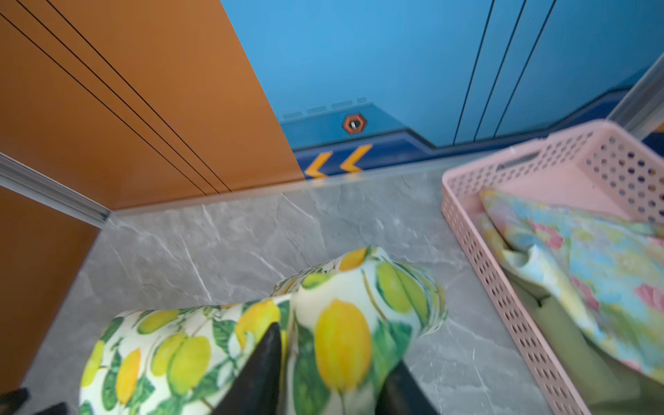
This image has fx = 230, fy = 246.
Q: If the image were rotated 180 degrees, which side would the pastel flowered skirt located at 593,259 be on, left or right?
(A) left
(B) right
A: A
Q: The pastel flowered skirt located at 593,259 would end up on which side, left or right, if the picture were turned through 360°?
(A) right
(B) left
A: A
